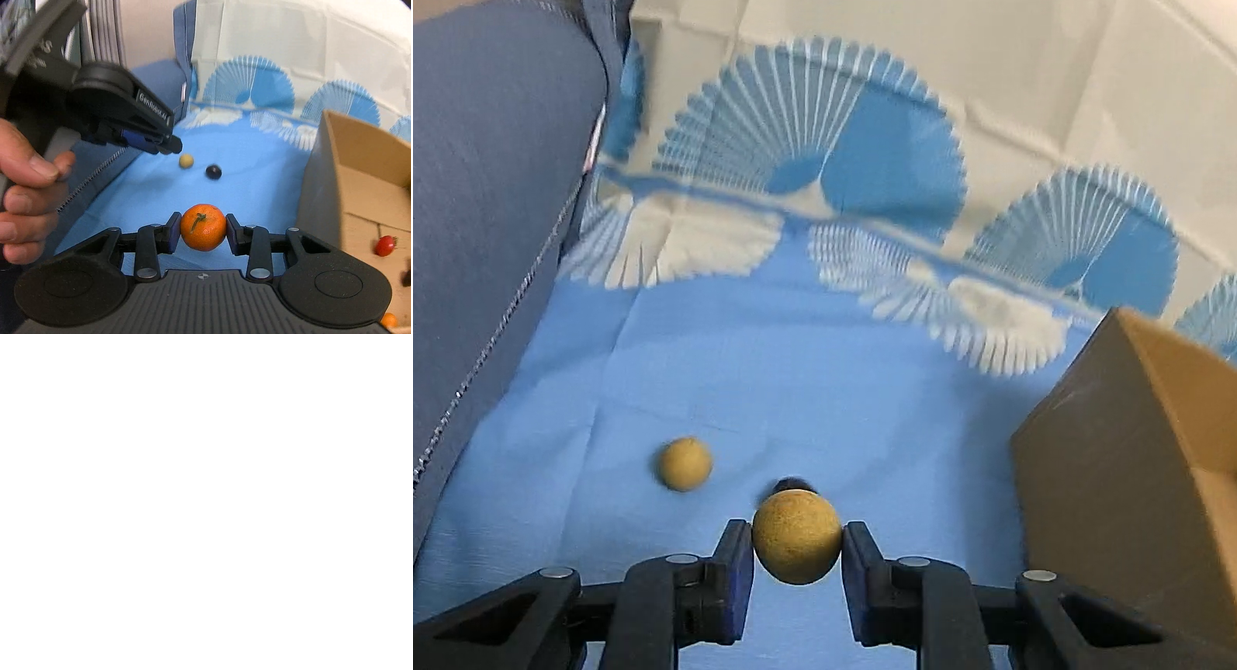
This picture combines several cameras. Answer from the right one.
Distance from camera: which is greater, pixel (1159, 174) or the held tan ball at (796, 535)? Pixel (1159, 174)
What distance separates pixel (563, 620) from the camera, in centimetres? 7.4 cm
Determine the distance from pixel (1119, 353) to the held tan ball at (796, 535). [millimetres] 270 mm
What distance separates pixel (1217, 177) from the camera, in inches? 21.1 in
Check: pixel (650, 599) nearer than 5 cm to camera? No
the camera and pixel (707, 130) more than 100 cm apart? No
